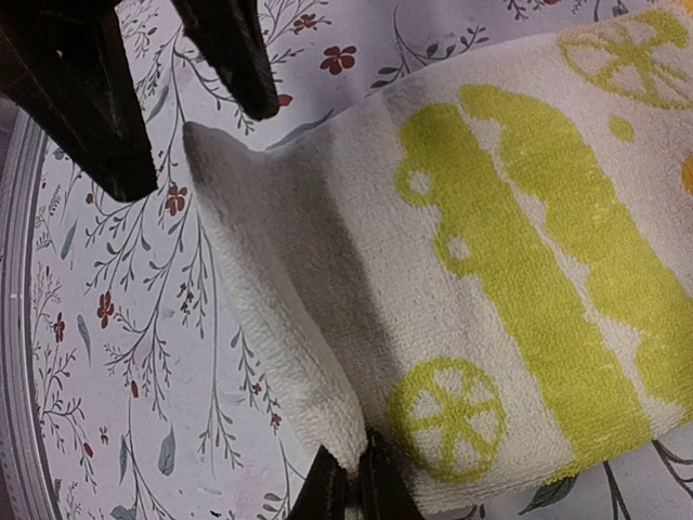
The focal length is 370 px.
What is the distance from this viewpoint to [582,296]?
0.261 feet

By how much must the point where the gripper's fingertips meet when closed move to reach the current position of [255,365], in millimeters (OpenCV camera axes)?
(-35, -14, 32)

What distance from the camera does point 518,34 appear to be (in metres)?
0.11

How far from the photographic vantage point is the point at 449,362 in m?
0.09

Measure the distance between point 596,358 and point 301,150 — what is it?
0.11 m

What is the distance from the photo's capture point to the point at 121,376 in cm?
15.3

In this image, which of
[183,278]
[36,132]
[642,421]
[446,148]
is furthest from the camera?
[36,132]

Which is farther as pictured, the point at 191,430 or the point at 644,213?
the point at 191,430

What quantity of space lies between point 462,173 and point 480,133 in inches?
0.50

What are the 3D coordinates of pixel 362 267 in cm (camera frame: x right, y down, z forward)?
(0.4, 0.3, 10.5)

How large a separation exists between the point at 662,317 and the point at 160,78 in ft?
0.85

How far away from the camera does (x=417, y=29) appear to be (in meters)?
0.13

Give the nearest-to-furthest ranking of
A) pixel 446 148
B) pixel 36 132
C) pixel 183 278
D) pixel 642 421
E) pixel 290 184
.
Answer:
pixel 642 421, pixel 446 148, pixel 290 184, pixel 183 278, pixel 36 132

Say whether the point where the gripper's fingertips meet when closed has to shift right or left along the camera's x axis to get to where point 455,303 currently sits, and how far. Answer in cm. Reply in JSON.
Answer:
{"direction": "right", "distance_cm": 2.6}

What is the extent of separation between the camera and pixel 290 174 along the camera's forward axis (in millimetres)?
120

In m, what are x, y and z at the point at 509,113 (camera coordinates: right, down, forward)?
(0.045, -0.041, 0.092)

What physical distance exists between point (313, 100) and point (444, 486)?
0.14 meters

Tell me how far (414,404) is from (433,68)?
3.87 inches

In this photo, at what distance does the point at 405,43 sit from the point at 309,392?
0.424 feet

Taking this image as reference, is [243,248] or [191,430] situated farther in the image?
[191,430]

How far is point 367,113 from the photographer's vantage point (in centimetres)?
11.1

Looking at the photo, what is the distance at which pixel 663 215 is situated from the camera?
0.07 metres

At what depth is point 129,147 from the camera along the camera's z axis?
70mm

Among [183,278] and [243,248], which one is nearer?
[243,248]

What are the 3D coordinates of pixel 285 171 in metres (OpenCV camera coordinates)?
(-0.021, -0.029, 0.122)

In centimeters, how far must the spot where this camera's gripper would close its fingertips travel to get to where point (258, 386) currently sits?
4.5

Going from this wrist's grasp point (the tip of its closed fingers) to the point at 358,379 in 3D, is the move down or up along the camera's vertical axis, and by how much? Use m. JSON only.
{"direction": "up", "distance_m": 0.019}
